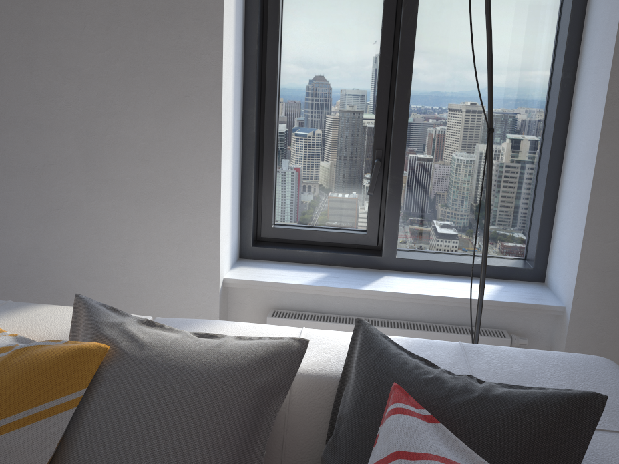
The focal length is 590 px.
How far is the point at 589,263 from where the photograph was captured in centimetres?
211

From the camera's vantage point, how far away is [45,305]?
1643mm

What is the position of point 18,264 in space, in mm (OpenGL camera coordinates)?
(-1162, -128, -2348)

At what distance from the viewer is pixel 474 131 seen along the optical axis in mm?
2495

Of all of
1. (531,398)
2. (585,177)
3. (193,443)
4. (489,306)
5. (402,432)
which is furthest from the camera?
(489,306)

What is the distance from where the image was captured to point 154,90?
2129 millimetres

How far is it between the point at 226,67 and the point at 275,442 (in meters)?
1.35

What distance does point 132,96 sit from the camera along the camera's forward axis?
84.4 inches

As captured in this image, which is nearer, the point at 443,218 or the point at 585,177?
the point at 585,177

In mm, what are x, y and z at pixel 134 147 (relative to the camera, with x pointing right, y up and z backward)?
(-649, 315, -2187)

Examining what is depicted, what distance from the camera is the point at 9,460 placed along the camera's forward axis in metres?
1.13

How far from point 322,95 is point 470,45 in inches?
25.1

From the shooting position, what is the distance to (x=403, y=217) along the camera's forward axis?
2.61 m

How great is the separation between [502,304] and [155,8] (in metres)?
1.66

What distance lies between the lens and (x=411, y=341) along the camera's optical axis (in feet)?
5.01

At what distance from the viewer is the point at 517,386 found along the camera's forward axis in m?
1.12

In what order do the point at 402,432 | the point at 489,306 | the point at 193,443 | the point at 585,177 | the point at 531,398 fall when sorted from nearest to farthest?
the point at 402,432 → the point at 531,398 → the point at 193,443 → the point at 585,177 → the point at 489,306

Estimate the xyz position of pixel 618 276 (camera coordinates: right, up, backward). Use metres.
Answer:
(1.09, -0.16, -2.11)

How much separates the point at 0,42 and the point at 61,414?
1.58m

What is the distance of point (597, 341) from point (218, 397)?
1582 mm

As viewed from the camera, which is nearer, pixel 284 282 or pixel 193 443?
pixel 193 443

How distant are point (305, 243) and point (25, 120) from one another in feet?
4.05
